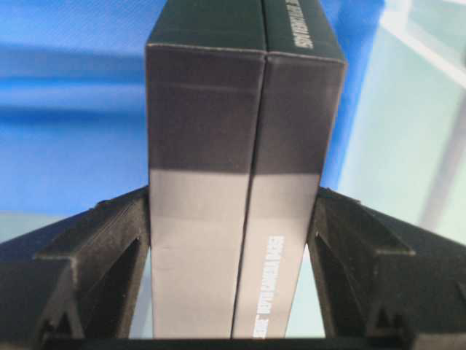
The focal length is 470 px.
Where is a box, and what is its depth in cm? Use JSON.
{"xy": [240, 145], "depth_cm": 12.4}
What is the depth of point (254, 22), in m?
0.12
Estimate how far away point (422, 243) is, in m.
0.10
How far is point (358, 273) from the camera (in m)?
0.10
